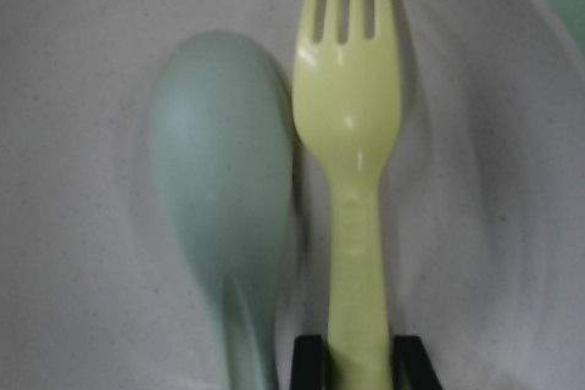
width of the pale green spoon near (219,117) in scene (centimeters)	3
the pale green spoon near (219,117) tip-to-tip length (centimeters)	8
